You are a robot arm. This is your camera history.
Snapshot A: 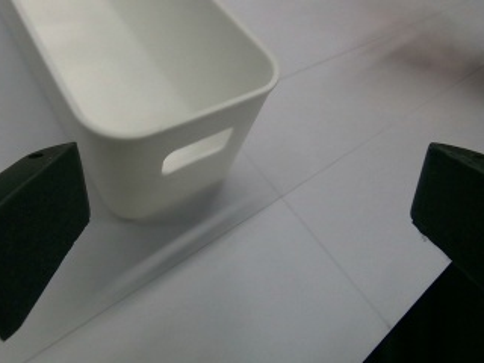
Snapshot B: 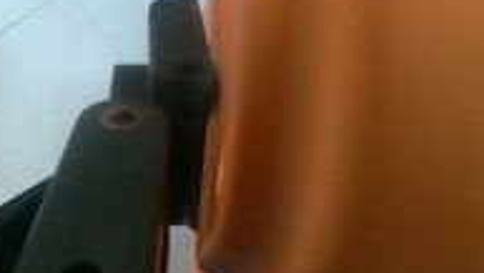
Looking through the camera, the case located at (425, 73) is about 4.8 cm away.
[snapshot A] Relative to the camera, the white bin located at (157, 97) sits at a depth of 25.3 cm.
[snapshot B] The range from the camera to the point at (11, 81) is 23.4 cm.
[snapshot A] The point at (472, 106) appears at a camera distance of 34.9 cm.
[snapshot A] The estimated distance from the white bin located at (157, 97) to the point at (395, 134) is 20.9 cm.
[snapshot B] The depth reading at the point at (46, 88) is 25.0 cm.
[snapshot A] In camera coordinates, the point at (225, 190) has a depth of 22.6 cm.
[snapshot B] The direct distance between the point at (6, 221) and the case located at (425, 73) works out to 5.2 cm.
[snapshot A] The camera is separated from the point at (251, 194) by 22.9 cm.
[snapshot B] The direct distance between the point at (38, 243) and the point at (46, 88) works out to 20.8 cm.
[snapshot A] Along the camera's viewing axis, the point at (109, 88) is 24.6 cm out.
